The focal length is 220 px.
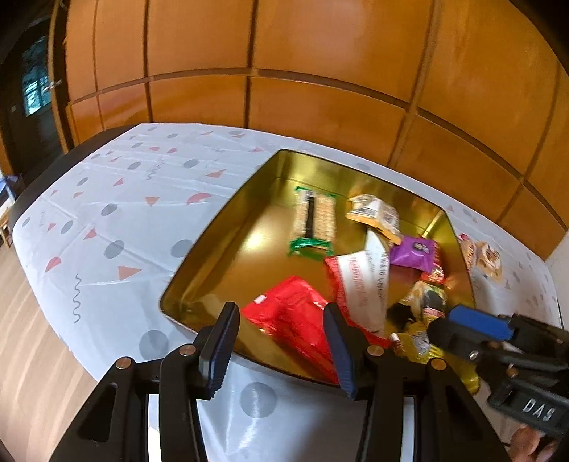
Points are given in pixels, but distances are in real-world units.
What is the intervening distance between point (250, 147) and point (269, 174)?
17.3cm

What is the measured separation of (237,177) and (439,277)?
33.4 cm

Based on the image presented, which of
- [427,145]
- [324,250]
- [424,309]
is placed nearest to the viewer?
[424,309]

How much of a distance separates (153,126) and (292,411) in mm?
755

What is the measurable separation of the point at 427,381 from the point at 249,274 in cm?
18.7

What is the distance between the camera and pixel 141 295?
0.618 feet

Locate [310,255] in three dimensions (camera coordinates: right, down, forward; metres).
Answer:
(0.029, 0.027, 0.245)

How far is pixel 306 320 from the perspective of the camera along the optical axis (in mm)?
175

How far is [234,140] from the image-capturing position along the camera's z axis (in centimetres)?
46.1

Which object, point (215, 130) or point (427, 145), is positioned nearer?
point (427, 145)

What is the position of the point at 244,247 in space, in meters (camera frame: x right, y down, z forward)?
(-0.044, 0.018, 0.242)

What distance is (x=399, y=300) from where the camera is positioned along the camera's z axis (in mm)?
220

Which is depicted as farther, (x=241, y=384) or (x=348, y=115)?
(x=348, y=115)

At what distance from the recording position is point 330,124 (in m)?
0.480

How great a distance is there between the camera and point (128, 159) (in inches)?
15.72

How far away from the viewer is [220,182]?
0.337 metres

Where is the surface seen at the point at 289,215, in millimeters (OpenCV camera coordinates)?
(7, -21, 291)

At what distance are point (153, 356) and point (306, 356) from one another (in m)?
0.133

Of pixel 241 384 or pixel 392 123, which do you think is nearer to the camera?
pixel 241 384

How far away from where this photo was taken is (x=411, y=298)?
0.644 ft

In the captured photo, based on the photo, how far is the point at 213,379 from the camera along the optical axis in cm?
6.4

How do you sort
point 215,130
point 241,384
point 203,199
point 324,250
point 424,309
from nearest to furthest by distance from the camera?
point 241,384
point 424,309
point 324,250
point 203,199
point 215,130

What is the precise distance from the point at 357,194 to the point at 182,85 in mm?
587
